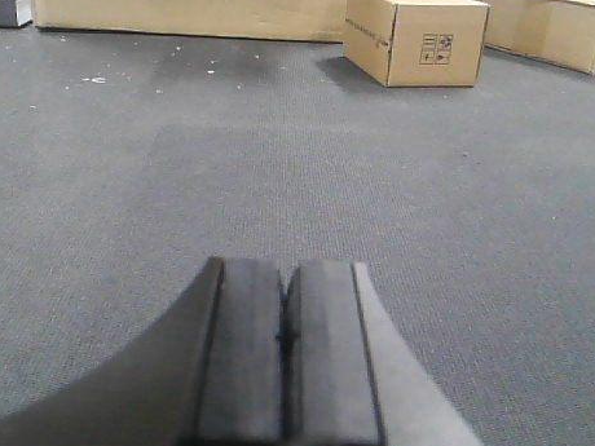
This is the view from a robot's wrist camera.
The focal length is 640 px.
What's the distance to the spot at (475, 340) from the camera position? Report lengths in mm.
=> Approximately 334 millimetres.
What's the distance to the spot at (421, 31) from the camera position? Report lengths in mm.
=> Approximately 698 millimetres.
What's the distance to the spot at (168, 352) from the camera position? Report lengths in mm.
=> Approximately 88 millimetres.
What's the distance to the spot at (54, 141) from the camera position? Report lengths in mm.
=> Approximately 518 millimetres.
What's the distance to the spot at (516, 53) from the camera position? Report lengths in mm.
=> Approximately 914 millimetres.
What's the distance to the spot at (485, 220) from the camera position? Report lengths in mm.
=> Approximately 451 millimetres.
